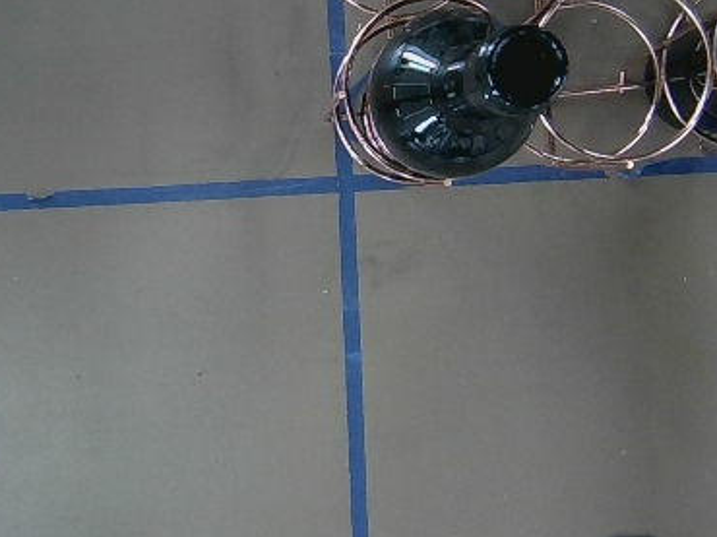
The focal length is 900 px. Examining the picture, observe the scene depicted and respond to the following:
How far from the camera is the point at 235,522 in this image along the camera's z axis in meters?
0.548

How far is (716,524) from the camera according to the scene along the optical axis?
1.884ft

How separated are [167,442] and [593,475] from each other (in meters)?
0.259

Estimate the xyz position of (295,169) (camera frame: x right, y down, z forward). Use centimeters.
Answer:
(-3.8, -5.9, 53.2)

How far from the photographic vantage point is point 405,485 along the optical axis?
0.555 m

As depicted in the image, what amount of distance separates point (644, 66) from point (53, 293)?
14.79 inches

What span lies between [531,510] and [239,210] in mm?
254

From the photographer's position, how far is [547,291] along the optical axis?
552 millimetres

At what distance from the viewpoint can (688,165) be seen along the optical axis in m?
0.553

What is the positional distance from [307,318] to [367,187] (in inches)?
3.42

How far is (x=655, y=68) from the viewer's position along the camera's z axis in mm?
501

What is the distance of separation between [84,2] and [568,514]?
0.424 meters

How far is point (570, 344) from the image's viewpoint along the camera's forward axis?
1.825 feet

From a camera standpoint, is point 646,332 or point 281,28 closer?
point 281,28

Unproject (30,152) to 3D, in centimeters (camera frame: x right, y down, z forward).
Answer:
(-19.6, -6.9, 51.6)

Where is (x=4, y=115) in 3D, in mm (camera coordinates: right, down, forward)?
(-210, -91, 513)

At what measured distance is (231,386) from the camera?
1.772 ft

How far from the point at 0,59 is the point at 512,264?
329 mm

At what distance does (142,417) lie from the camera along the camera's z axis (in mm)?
537
